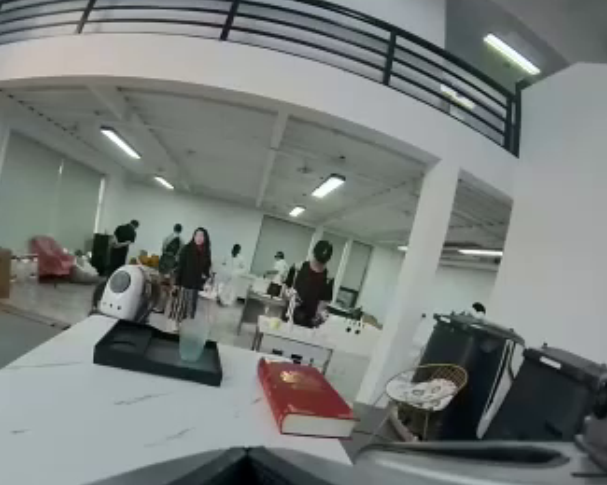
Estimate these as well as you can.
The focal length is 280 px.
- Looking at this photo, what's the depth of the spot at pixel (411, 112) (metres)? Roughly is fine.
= 2.6
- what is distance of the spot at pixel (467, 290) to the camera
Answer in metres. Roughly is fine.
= 5.7
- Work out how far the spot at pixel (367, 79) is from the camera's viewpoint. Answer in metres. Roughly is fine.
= 2.5
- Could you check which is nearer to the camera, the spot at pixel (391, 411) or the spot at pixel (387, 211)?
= spot at pixel (391, 411)
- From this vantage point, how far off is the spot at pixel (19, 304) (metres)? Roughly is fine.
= 2.5
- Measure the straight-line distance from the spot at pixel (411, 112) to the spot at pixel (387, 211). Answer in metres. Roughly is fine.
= 3.1
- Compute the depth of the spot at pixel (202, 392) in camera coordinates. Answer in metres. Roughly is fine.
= 0.5
